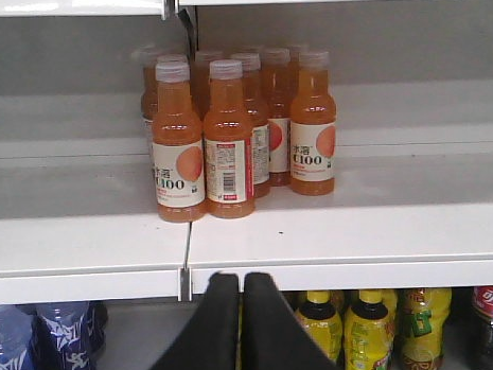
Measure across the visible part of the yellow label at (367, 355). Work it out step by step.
Actual size ≈ 5.6 cm
Endpoints: (345, 354), (388, 357)
Size in pixels = √((388 - 345)² + (357 - 354)²) = 43 px
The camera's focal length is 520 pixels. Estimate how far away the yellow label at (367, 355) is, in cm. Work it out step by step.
Distance from the camera = focal length · actual size / size in pixels = 520 · 5.6 / 43 = 67.7 cm
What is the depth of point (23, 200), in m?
0.747
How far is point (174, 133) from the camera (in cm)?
63.1
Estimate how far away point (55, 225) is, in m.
0.674
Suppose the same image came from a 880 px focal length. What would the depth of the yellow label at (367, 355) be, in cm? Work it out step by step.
Distance from the camera = focal length · actual size / size in pixels = 880 · 5.6 / 43 = 114.6 cm
